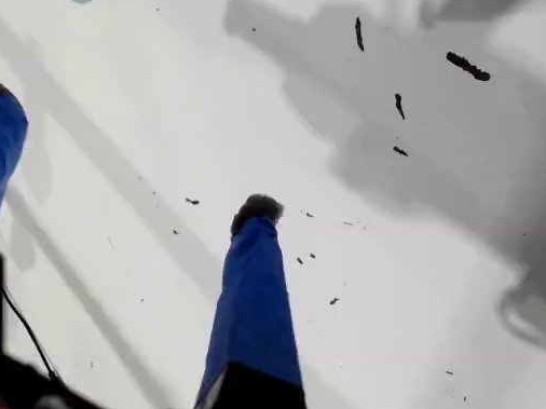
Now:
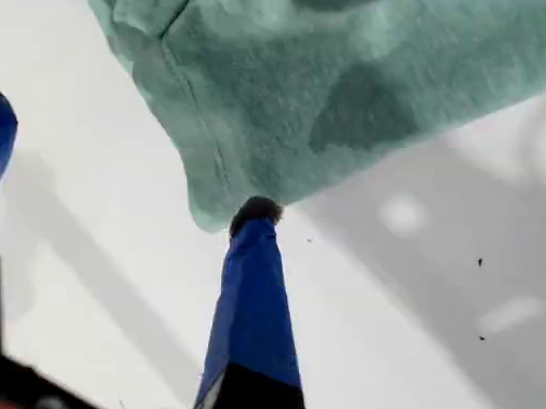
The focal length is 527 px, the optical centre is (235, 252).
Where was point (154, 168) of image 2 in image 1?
out of view
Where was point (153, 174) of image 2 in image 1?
out of view
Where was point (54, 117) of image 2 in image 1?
out of view
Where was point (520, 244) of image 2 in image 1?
out of view
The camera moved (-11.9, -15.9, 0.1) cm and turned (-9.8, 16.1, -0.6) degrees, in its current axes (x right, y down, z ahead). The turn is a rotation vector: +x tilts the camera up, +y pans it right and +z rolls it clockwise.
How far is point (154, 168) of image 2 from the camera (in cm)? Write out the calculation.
Match in image 1: out of view, so can't triangulate
Depth by eye ≈ 20.0 cm
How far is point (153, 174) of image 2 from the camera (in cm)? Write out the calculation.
Match in image 1: out of view, so can't triangulate
Depth by eye ≈ 20.1 cm
